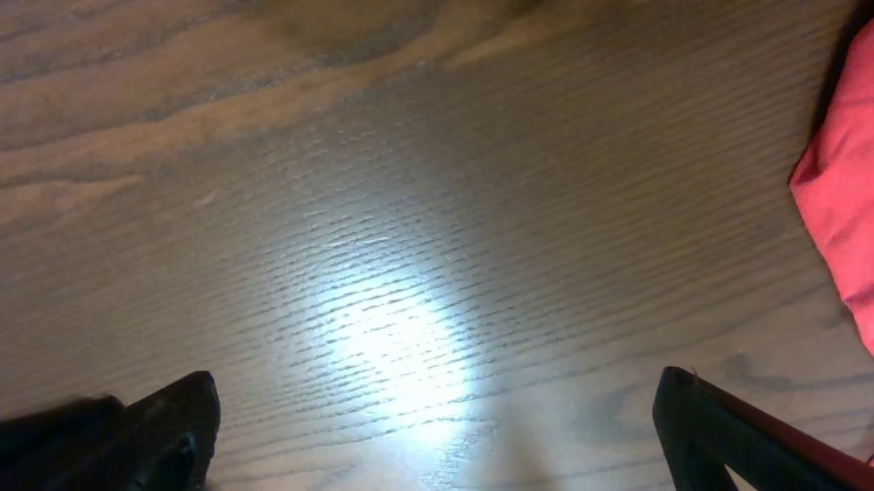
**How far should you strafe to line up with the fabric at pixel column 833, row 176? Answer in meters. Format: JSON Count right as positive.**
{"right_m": 0.176}

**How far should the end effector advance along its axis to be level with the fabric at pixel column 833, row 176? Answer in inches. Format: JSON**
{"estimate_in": 4.6}

